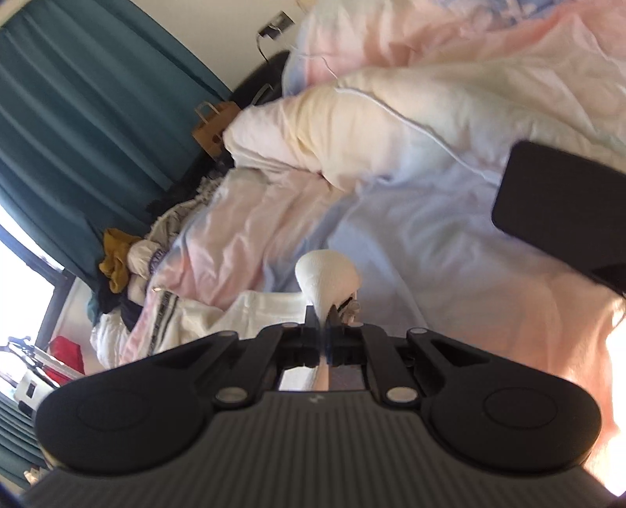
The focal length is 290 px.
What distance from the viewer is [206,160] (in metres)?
1.527

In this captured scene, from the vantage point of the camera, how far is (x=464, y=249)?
206mm

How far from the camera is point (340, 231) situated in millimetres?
309

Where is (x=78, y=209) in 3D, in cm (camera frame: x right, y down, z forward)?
(-121.7, -16.3, 109.8)

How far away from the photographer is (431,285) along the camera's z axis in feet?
0.692

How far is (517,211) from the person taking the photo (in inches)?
6.83

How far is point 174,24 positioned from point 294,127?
5.405 ft

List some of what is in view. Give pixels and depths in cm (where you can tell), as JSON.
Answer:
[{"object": "dark phone", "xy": [560, 211], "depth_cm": 14.6}, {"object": "cream trousers", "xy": [327, 270]}]

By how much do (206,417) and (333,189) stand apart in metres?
0.371

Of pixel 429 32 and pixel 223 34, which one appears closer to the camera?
pixel 429 32

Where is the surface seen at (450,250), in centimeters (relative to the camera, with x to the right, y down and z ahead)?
(10.4, 0.7, 21.4)

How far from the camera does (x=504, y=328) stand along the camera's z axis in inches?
5.99

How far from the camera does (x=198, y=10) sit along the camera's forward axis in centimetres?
111.2

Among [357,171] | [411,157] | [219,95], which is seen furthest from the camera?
[219,95]

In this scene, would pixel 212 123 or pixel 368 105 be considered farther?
pixel 212 123

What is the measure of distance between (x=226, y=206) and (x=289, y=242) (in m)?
0.210

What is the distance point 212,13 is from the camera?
3.677ft

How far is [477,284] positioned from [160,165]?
1.657 meters
